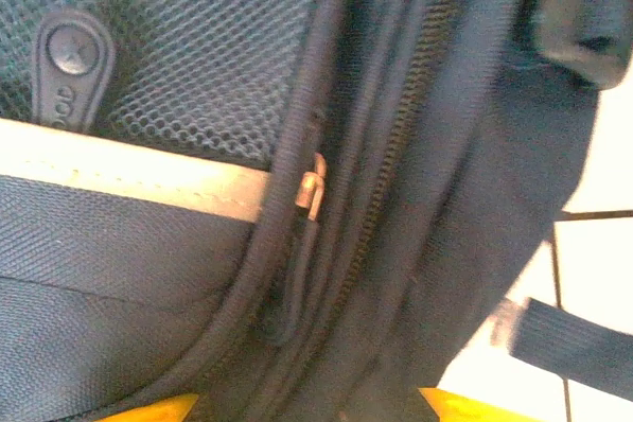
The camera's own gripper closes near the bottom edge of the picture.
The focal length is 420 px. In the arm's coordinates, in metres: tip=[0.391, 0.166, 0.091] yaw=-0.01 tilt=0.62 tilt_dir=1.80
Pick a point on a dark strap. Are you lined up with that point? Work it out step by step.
Dark strap: pixel (585, 344)
Spot straight below the gripper: (317, 400)
Error right in the picture ≈ 0.086 m
Error up in the picture ≈ 0.010 m
Picture right, in the arm's axes = (cos(yaw), sin(yaw)) = (cos(-0.01), sin(-0.01)) = (1.000, -0.010)
Picture up, in the arm's axes = (-sin(yaw), cos(yaw)) = (0.010, 1.000)
Move = error right × picture right + error up × picture up = 0.086 × (1.000, -0.010) + 0.010 × (0.010, 1.000) = (0.086, 0.009) m
New position = tip + move = (0.391, 0.166) + (0.086, 0.009) = (0.477, 0.175) m
Length of the move = √(0.086² + 0.009²) = 0.086 m
Lined up (within 0.02 m)? 0.086 ≥ 0.02, so no
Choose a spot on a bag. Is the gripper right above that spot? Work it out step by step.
Bag: pixel (120, 298)
Spot straight below the gripper: (317, 400)
Error right in the picture ≈ -0.031 m
Error up in the picture ≈ 0.025 m
Picture right, in the arm's axes = (cos(yaw), sin(yaw)) = (cos(-0.01), sin(-0.01)) = (1.000, -0.010)
Picture up, in the arm's axes = (-sin(yaw), cos(yaw)) = (0.010, 1.000)
Move = error right × picture right + error up × picture up = -0.031 × (1.000, -0.010) + 0.025 × (0.010, 1.000) = (-0.031, 0.025) m
New position = tip + move = (0.391, 0.166) + (-0.031, 0.025) = (0.360, 0.191) m
Length of the move = √((-0.031)² + 0.025²) = 0.040 m
Lined up (within 0.02 m)? 0.040 ≥ 0.02, so no
